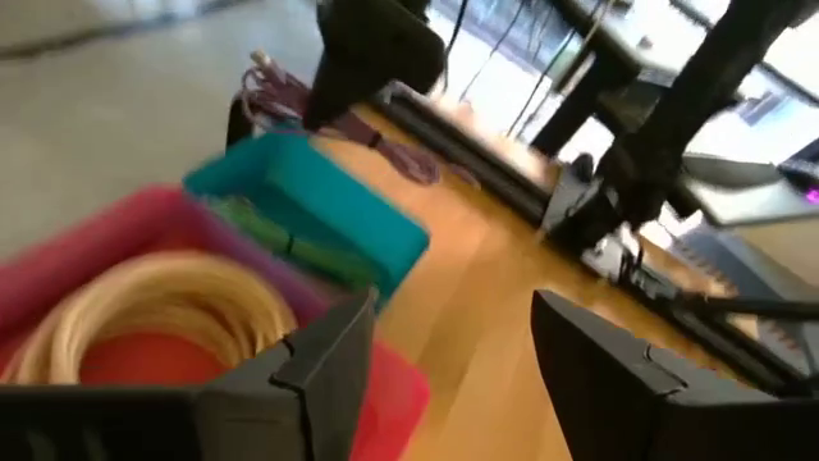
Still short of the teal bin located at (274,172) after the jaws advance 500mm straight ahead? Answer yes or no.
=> No.
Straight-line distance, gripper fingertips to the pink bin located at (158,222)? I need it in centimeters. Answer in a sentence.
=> The pink bin located at (158,222) sits 29.8cm from the gripper's fingertips.
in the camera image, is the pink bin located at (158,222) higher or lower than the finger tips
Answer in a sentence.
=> In the camera image, the pink bin located at (158,222) appears higher than the finger tips.
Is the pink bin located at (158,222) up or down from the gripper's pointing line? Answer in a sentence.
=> In the tool frame, pointing straight at the pink bin located at (158,222) requires the gripper to move down.
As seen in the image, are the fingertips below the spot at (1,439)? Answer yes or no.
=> No.
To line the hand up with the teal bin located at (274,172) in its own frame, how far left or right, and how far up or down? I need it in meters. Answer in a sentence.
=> The alignment correction needed for the teal bin located at (274,172) in the end effector's frame is 0.153m left and 0.028m down.
